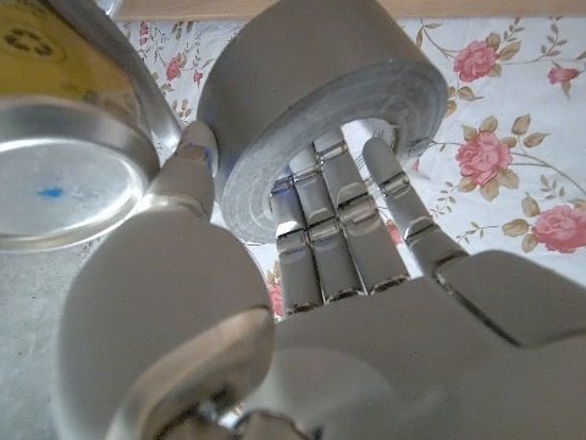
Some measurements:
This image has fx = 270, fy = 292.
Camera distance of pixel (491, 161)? about 351 mm
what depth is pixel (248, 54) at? about 100 mm
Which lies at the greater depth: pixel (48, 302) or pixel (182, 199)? pixel (48, 302)
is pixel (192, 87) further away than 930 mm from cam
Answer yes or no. no
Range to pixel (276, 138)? about 99 mm
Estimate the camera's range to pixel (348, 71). about 91 mm
